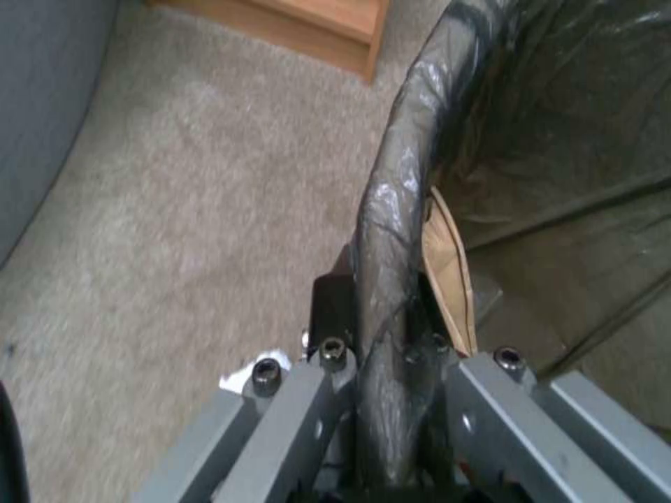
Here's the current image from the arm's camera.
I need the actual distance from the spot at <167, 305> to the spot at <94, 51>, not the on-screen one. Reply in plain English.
The distance from the spot at <167, 305> to the spot at <94, 51> is 293 millimetres.
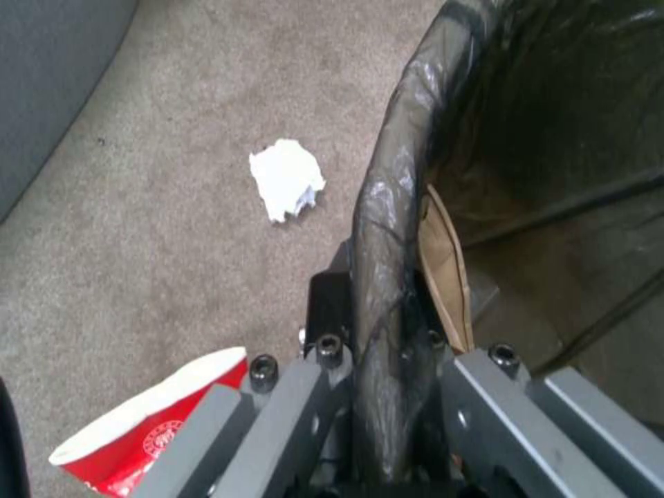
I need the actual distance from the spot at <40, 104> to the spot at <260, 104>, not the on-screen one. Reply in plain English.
The distance from the spot at <40, 104> to the spot at <260, 104> is 299 millimetres.
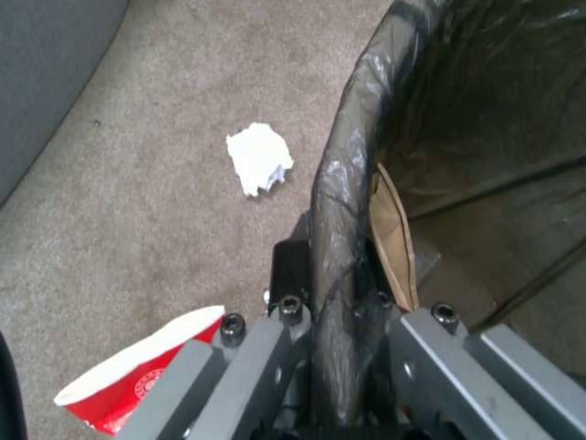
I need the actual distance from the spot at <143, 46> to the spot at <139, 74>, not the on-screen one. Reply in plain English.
The distance from the spot at <143, 46> to the spot at <139, 74> is 61 millimetres.
